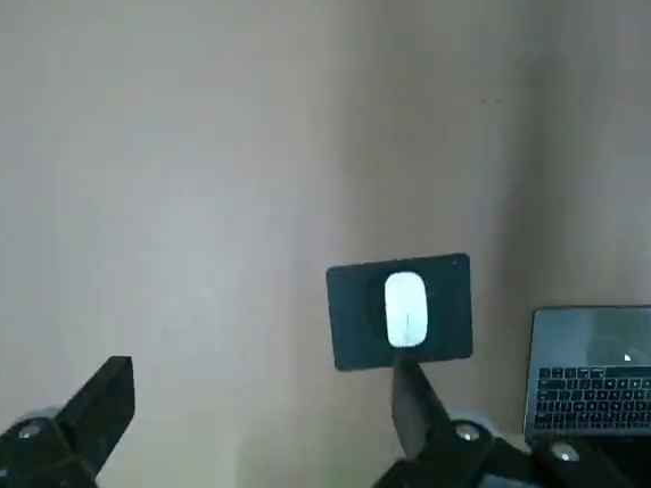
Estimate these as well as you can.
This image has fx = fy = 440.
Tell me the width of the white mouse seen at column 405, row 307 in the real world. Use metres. Approximately 0.059 meters.
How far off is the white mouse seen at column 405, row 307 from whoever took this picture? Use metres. I'd say 0.623 meters.
